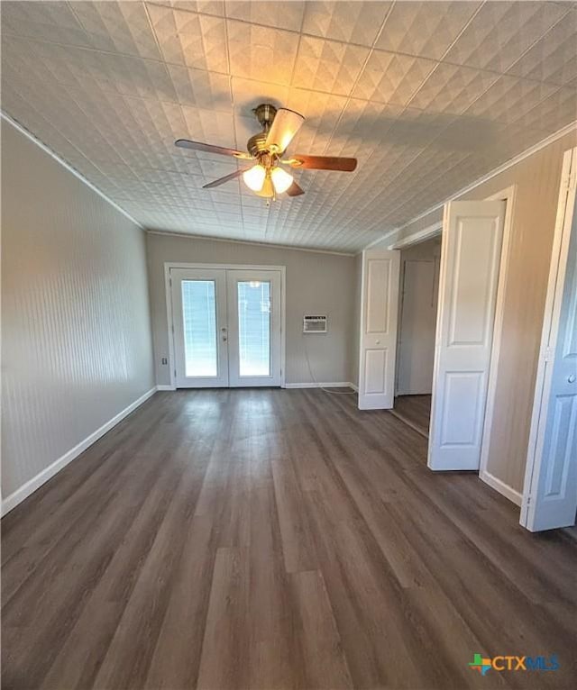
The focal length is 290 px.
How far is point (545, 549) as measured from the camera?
1.71 metres

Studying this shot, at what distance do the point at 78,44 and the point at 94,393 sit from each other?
2.75m

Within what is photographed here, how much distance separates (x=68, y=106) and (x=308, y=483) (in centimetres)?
309

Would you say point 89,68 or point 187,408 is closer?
point 89,68

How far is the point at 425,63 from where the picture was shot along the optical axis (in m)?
1.34

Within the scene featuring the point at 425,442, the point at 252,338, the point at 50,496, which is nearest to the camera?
the point at 50,496

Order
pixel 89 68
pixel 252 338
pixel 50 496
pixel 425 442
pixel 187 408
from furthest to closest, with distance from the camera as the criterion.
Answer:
1. pixel 252 338
2. pixel 187 408
3. pixel 425 442
4. pixel 50 496
5. pixel 89 68

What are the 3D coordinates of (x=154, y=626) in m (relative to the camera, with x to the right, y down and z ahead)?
(-0.58, 1.21, 1.26)

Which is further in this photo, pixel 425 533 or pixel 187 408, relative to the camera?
pixel 187 408

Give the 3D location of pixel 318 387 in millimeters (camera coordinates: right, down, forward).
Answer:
(552, 783, 5348)

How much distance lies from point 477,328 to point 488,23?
71.3 inches

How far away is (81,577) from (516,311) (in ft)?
10.2

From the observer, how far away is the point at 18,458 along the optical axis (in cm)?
205

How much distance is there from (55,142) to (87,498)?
107 inches

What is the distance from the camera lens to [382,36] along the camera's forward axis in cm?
123

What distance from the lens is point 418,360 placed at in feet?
16.0

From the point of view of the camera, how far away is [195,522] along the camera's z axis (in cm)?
191

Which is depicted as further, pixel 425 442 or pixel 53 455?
pixel 425 442

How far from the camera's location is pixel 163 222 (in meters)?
4.24

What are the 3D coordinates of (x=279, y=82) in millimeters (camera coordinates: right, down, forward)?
(-49, -1355, 1509)

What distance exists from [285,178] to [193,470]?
94.3 inches

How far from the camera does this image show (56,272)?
8.12 ft

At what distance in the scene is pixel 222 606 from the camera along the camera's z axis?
1350 mm
